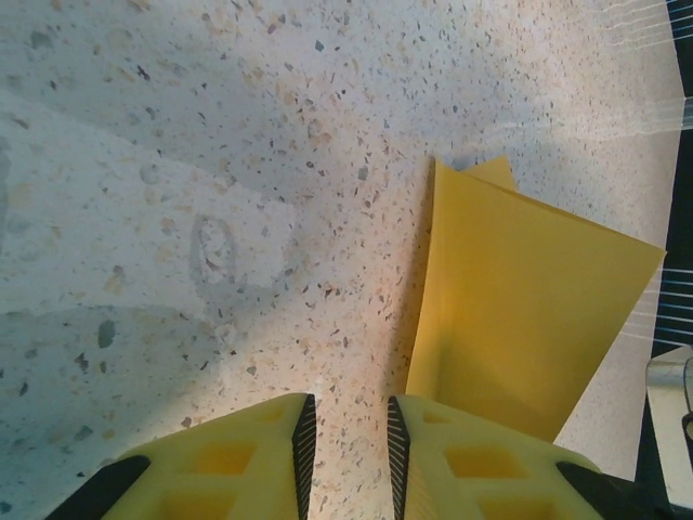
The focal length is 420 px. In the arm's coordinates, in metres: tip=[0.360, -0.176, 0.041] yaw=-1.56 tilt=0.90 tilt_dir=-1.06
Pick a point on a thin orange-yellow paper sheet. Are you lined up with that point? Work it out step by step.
Thin orange-yellow paper sheet: at (533, 291)
Spot straight below the gripper: (266, 378)
Offset right in the picture: about 0.089 m
Offset up in the picture: about 0.018 m
Picture right, in the arm's axes = (cos(yaw), sin(yaw)) = (cos(-1.56), sin(-1.56)) = (0.011, -1.000)
Picture up, in the arm's axes = (-sin(yaw), cos(yaw)) = (1.000, 0.011)
Move = offset right * picture right + offset up * picture up = 0.089 * (0.011, -1.000) + 0.018 * (1.000, 0.011) = (0.019, -0.089) m
Goal = tip + move = (0.360, -0.176) + (0.019, -0.089) = (0.379, -0.265) m
Distance to move = sqrt(0.019^2 + (-0.089)^2) = 0.091 m
Lined up (within 0.02 m)? 0.091 >= 0.02, so no
